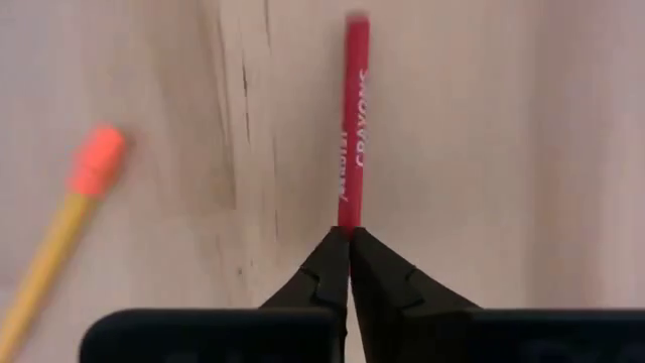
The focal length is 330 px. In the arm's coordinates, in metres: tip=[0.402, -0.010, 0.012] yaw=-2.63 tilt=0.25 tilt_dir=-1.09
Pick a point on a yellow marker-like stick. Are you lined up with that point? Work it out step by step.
Yellow marker-like stick: at (102, 152)
Where the gripper would land: (347, 227)
Error right in the picture ≈ -0.087 m
Error up in the picture ≈ 0.027 m
Picture right, in the arm's axes = (cos(yaw), sin(yaw)) = (cos(-2.63), sin(-2.63)) = (-0.872, -0.490)
Picture up, in the arm's axes = (-sin(yaw), cos(yaw)) = (0.490, -0.872)
Move = error right × picture right + error up × picture up = -0.087 × (-0.872, -0.490) + 0.027 × (0.490, -0.872) = (0.089, 0.019) m
Target = tip + move = (0.402, -0.010) + (0.089, 0.019) = (0.491, 0.009) m
Distance to move = √(0.089² + 0.019²) = 0.091 m
Lined up (within 0.02 m)? 0.091 ≥ 0.02, so no
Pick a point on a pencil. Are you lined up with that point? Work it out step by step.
Pencil: at (357, 36)
Where the gripper would land: (347, 227)
Error right in the picture ≈ 0.002 m
Error up in the picture ≈ 0.067 m
Picture right, in the arm's axes = (cos(yaw), sin(yaw)) = (cos(-2.63), sin(-2.63)) = (-0.872, -0.490)
Picture up, in the arm's axes = (-sin(yaw), cos(yaw)) = (0.490, -0.872)
Move = error right × picture right + error up × picture up = 0.002 × (-0.872, -0.490) + 0.067 × (0.490, -0.872) = (0.031, -0.059) m
Target = tip + move = (0.402, -0.010) + (0.031, -0.059) = (0.433, -0.069) m
Distance to move = √(0.031² + (-0.059)²) = 0.067 m
Lined up (within 0.02 m)? 0.067 ≥ 0.02, so no
